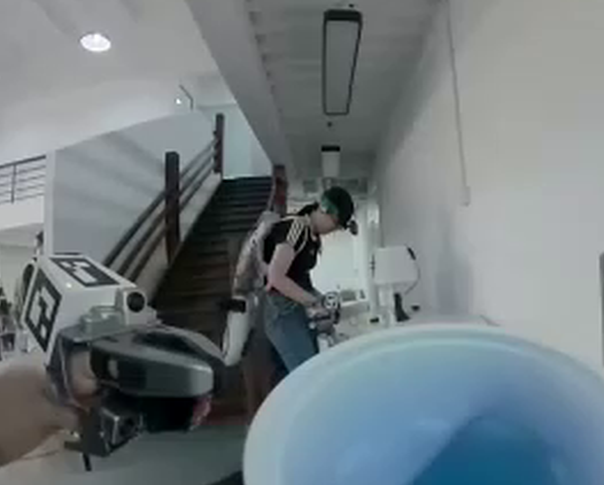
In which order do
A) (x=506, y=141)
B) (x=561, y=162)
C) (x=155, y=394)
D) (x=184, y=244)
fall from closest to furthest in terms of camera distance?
1. (x=155, y=394)
2. (x=561, y=162)
3. (x=506, y=141)
4. (x=184, y=244)

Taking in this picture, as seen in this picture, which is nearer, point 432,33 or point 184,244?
point 432,33

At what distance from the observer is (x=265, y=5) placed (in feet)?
6.791

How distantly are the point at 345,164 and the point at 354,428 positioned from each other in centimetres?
543.4

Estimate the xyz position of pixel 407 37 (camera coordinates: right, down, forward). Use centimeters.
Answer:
(65.0, -152.1, 231.9)

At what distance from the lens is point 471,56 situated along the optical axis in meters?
1.394

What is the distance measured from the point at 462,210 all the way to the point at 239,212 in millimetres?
4000

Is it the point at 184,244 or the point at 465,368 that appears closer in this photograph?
the point at 465,368

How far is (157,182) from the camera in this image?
15.562 ft

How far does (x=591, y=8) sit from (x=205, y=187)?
5.616 metres

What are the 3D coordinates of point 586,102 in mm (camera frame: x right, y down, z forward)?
(674, -390, 642)

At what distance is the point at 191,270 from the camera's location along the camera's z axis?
14.562 feet

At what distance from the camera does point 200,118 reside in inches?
236.52

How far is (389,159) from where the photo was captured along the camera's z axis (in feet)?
12.231

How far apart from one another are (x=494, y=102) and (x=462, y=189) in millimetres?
512

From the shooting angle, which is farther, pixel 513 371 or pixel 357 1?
pixel 357 1

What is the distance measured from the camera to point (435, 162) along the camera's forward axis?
2.070 meters

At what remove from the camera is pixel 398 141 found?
3198mm

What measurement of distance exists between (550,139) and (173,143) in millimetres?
5165

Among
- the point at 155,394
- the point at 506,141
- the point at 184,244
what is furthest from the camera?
the point at 184,244

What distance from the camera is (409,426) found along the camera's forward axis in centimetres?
9.9

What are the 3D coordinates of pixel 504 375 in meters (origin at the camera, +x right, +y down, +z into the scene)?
(0.057, 0.041, 0.086)
